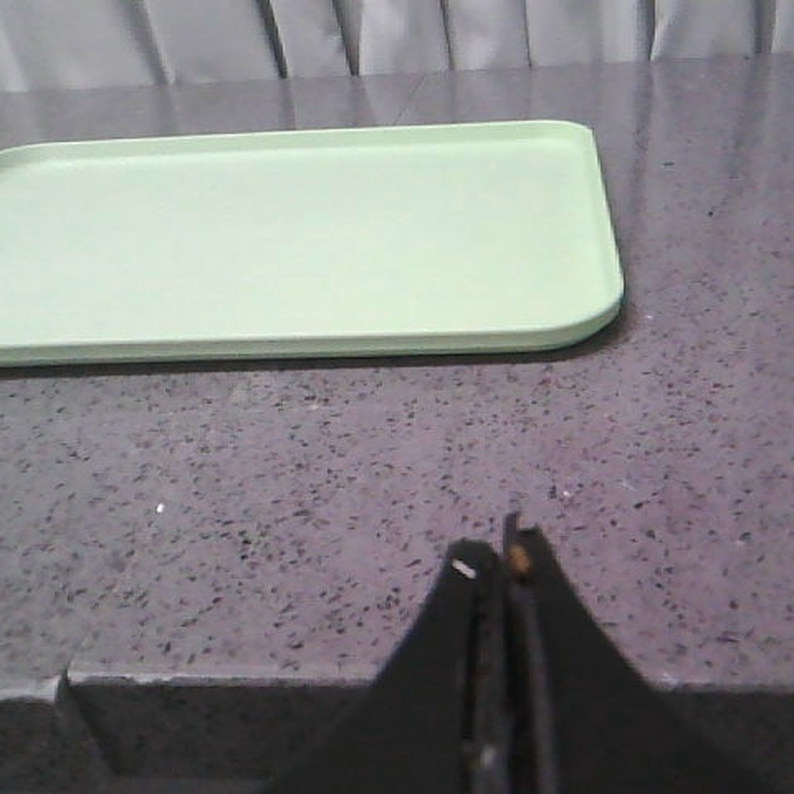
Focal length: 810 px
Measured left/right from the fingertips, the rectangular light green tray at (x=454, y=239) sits 1.9 cm left.
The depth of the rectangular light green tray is 37.9 cm.
